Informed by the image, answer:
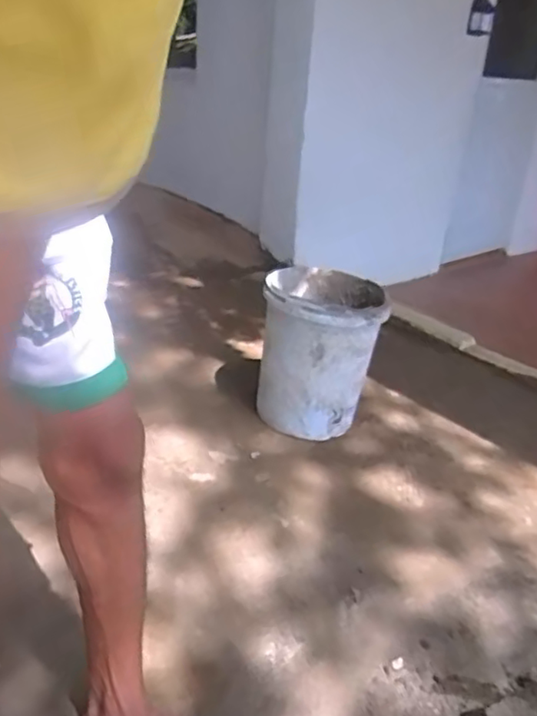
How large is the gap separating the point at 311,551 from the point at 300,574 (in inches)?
2.71

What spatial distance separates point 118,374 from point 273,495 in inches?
31.34

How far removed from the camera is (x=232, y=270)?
2.55 m

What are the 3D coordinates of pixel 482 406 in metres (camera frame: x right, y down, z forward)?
(0.755, 0.170, 2.141)

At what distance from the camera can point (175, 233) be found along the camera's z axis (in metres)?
2.69

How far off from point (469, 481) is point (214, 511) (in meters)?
0.60

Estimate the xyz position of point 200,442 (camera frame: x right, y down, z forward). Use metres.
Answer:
(-0.161, 0.200, 1.420)

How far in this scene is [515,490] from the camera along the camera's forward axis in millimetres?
1393

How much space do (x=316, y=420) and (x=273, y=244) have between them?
4.689 feet

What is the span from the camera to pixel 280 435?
4.834ft

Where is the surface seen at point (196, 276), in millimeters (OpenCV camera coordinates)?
(-288, -322, 2403)

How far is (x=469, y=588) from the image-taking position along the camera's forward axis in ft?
3.65

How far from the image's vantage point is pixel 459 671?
0.93 meters

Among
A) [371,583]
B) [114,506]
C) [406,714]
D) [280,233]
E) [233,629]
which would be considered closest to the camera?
[114,506]

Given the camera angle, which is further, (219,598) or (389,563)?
(389,563)

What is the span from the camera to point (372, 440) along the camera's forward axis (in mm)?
1560

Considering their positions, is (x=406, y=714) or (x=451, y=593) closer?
(x=406, y=714)

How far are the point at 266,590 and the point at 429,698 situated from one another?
0.30 metres

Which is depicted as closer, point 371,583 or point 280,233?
point 371,583

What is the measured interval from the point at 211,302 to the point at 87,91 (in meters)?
2.09

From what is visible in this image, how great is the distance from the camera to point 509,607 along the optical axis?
107.8 centimetres

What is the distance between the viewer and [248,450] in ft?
4.63

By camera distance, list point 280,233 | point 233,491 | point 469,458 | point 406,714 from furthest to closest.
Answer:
point 280,233 → point 469,458 → point 233,491 → point 406,714
